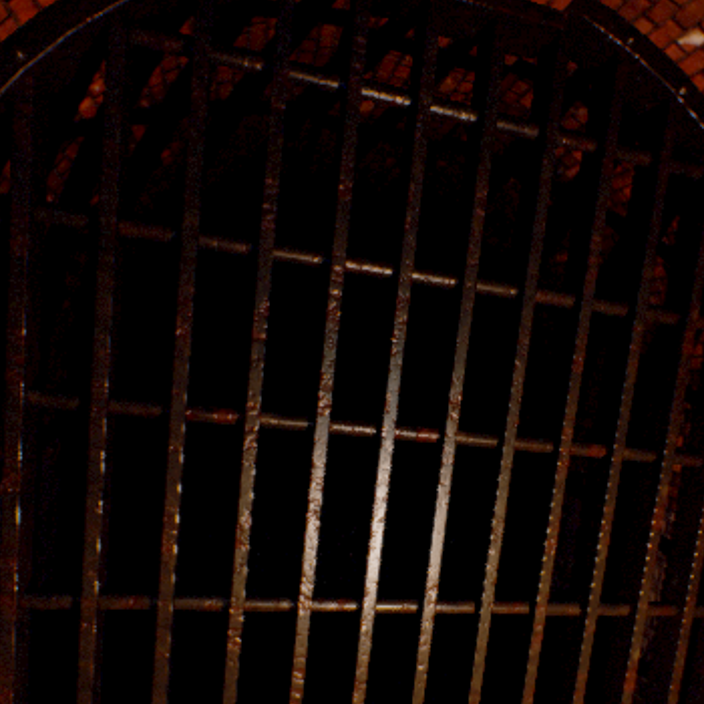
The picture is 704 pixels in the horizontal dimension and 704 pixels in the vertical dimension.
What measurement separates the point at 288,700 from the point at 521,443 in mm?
1672

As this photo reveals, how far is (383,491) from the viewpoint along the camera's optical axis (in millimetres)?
2908

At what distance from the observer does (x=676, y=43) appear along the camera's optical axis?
2.99 meters

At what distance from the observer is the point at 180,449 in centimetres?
278

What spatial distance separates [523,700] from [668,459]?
4.83 ft

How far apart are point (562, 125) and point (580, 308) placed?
4.96 ft

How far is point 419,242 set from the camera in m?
7.78

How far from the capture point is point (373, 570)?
289 cm

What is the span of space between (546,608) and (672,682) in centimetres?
95

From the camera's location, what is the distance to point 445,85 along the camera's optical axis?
391 centimetres

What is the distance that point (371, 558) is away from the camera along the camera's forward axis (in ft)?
9.49

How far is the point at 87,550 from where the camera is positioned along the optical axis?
271cm

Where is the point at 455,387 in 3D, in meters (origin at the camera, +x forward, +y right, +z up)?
(2.97, 0.49, -0.19)

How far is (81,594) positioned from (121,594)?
0.52 ft

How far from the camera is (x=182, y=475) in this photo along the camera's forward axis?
9.13ft

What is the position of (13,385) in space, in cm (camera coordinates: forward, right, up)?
(269, -130, -17)

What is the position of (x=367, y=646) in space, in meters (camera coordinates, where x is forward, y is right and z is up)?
(2.88, 0.07, -1.42)
